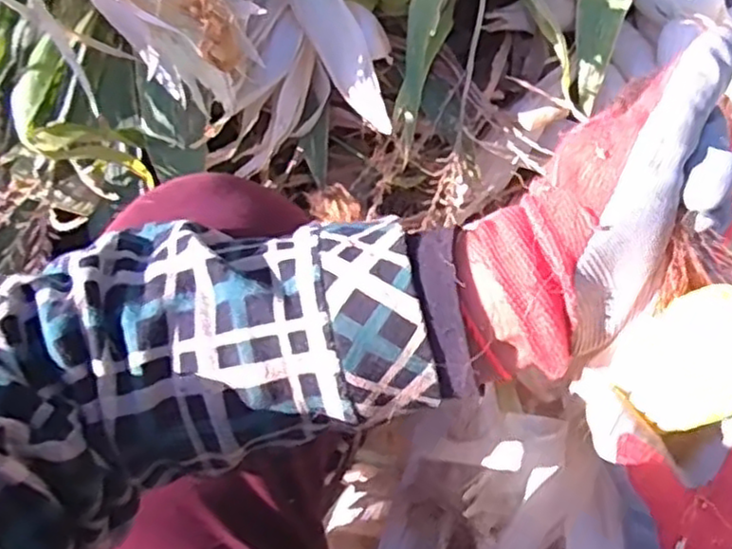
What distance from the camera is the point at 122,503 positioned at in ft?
0.935

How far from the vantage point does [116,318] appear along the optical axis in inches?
10.64

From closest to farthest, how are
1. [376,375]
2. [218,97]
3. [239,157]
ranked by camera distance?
[376,375], [218,97], [239,157]

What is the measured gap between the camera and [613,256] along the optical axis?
23.8cm

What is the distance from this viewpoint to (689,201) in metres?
0.232

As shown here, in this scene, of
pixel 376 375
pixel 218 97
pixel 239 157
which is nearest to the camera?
pixel 376 375

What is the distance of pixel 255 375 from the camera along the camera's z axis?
261 millimetres

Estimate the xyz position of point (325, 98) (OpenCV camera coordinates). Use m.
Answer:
(-0.034, -0.161, 0.623)

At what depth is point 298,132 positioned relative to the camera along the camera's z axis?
622 millimetres

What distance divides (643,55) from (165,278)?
637 millimetres

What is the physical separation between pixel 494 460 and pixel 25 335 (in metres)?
0.296

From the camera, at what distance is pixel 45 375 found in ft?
0.873

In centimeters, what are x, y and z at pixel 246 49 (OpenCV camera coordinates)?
(-8.9, -17.3, 53.2)

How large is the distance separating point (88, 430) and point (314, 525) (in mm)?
214

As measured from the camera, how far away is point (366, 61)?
558mm

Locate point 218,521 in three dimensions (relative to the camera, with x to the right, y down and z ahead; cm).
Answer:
(-7.6, 13.0, 40.0)

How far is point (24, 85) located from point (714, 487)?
0.496 m

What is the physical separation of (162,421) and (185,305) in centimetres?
4.2

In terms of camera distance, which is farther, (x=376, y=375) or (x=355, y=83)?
(x=355, y=83)

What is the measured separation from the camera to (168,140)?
569 millimetres

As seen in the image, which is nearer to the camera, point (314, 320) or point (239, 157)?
point (314, 320)

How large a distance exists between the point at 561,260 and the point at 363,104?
35.8 centimetres

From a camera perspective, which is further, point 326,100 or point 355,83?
point 326,100
